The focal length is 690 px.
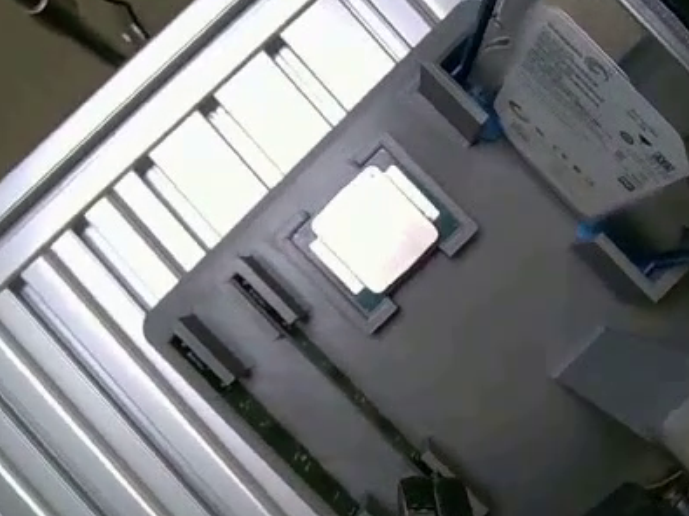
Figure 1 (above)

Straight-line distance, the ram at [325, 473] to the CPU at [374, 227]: 10.8 cm.
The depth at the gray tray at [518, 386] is 28.9 cm.
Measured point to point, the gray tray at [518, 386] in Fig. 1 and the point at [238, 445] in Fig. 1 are 12.8 cm apart.
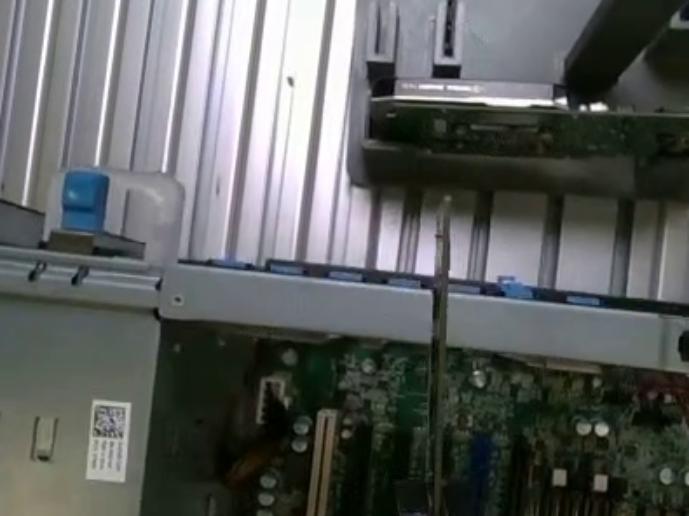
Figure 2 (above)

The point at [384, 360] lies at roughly 36.0 cm from the camera.
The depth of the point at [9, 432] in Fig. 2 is 22.2 cm.
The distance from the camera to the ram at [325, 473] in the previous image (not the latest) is 29.2 cm.
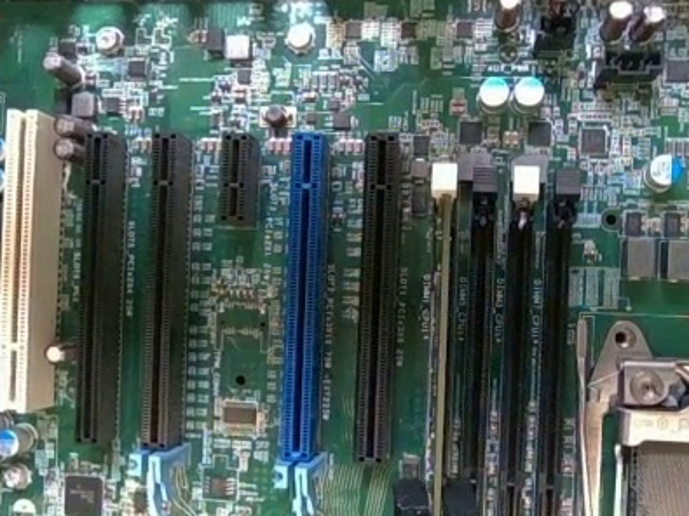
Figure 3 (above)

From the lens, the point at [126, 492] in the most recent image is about 20.1 cm away.
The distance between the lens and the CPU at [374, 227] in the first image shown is 28.4 cm.
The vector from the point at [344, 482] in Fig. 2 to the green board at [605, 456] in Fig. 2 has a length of 13.7 cm.
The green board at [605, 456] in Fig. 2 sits 34.4 cm from the camera.
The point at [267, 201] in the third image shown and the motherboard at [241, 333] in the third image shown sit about 3.9 cm from each other.
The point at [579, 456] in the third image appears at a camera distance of 17.8 cm.
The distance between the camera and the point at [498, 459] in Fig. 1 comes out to 28.9 cm.
